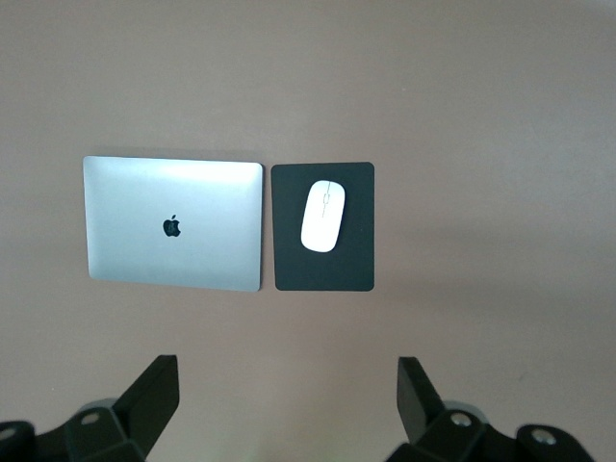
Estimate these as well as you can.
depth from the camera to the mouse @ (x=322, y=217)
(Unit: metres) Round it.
0.58 metres
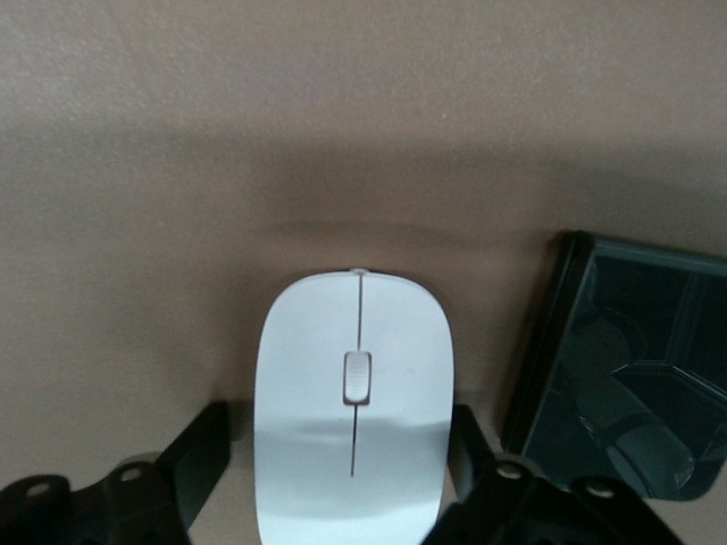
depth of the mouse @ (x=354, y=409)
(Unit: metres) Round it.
0.12 metres
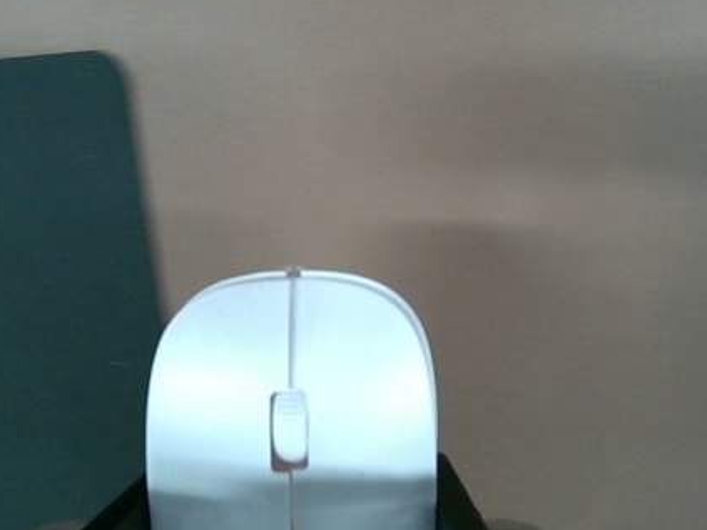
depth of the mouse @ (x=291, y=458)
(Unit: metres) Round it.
0.13 metres
